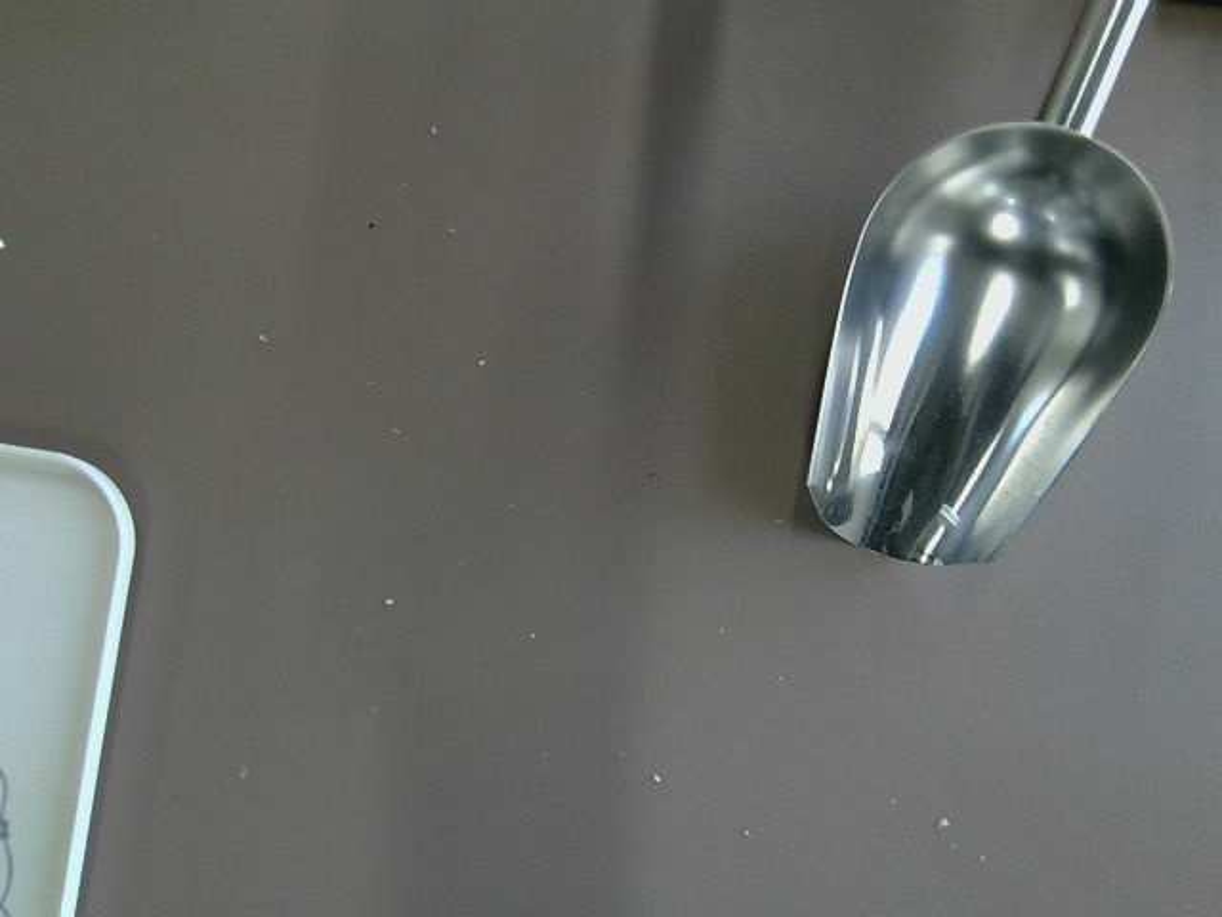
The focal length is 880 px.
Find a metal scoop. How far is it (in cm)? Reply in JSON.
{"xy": [984, 344], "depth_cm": 29.5}
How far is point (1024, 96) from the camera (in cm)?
32.3
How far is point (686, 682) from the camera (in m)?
0.320
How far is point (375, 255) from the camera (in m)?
0.336
